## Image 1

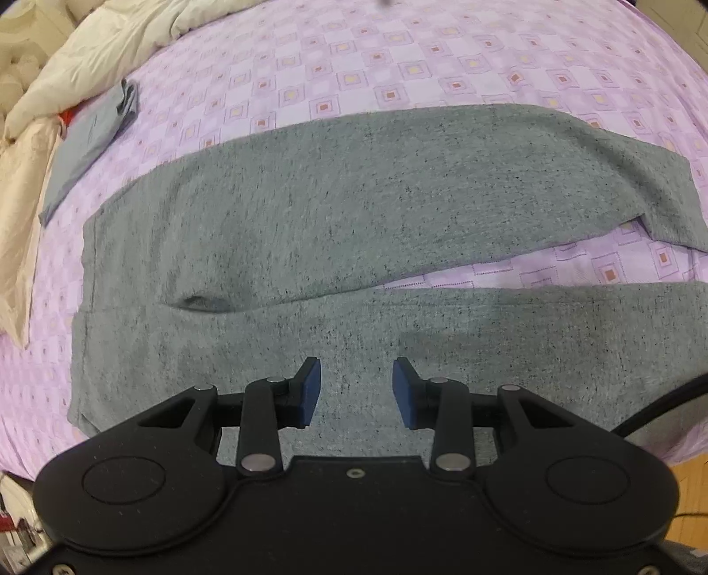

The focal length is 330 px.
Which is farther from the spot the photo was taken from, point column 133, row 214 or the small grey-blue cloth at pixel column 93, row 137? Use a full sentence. Of the two, point column 133, row 214 and the small grey-blue cloth at pixel column 93, row 137, the farther is the small grey-blue cloth at pixel column 93, row 137.
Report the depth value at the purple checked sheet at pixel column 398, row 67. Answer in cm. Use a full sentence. The purple checked sheet at pixel column 398, row 67 sits 36.0 cm from the camera.
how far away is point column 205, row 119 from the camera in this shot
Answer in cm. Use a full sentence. Looking through the camera, point column 205, row 119 is about 41.2 cm away.
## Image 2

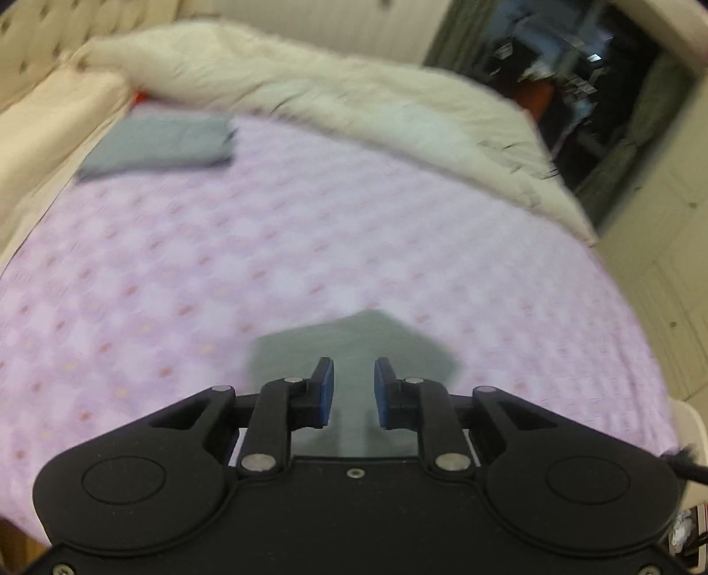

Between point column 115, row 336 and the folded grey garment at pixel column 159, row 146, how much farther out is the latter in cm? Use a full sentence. The front-to-back separation from point column 115, row 336 back to the folded grey garment at pixel column 159, row 146 is 22.6 cm.
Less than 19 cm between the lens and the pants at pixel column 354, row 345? no
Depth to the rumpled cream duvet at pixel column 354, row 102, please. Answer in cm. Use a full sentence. The estimated depth of the rumpled cream duvet at pixel column 354, row 102 from the camera is 89.4 cm.
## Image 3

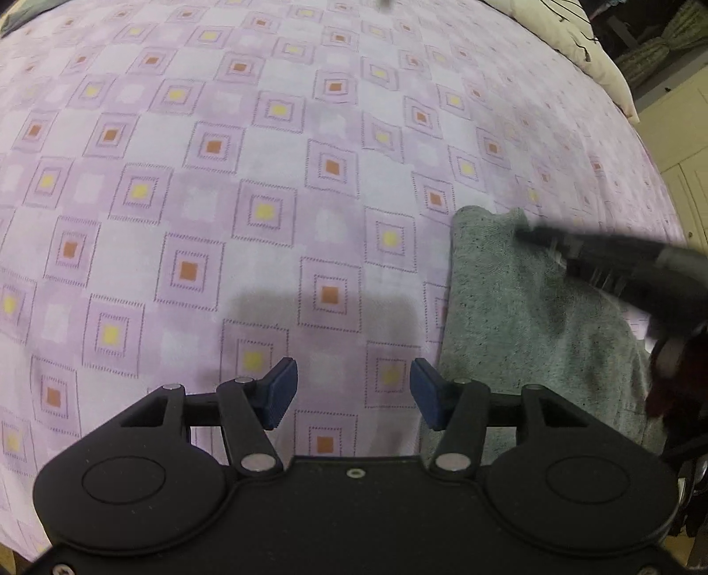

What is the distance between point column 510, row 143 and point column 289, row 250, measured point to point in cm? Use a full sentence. Going straight from point column 510, row 143 to point column 289, row 250 covers 27.2 cm.
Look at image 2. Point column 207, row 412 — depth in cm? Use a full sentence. The photo places point column 207, row 412 at a depth of 7.9 cm.
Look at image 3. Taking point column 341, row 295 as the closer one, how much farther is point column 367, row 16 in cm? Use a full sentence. From the viewpoint, point column 367, row 16 is farther than point column 341, row 295 by approximately 11.3 cm.
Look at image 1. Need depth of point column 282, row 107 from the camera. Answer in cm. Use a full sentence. The photo places point column 282, row 107 at a depth of 37.9 cm.
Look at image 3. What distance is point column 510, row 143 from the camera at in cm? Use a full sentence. Seen from the camera, point column 510, row 143 lies at a depth of 30.5 cm.
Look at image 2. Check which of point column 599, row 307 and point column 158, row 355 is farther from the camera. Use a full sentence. In terms of distance to the camera, between point column 599, row 307 and point column 158, row 355 the larger belongs to point column 599, row 307.
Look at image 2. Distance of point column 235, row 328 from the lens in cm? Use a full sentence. Measured from the camera, point column 235, row 328 is 37.8 cm away.
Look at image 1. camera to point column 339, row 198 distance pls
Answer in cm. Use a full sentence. From where the picture was taken, point column 339, row 198 is about 31.8 cm away.
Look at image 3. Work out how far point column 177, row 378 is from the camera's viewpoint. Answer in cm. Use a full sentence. The camera sees point column 177, row 378 at a depth of 14.4 cm.
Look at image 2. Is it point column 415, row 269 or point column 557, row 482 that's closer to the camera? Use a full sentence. In the depth comparison of point column 415, row 269 and point column 557, row 482, the closer one is point column 557, row 482.
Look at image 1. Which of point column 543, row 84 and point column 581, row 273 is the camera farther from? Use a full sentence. When point column 543, row 84 and point column 581, row 273 are compared by camera distance, the farther is point column 543, row 84.
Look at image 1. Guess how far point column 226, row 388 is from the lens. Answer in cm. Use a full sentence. The camera depth at point column 226, row 388 is 28.4 cm.
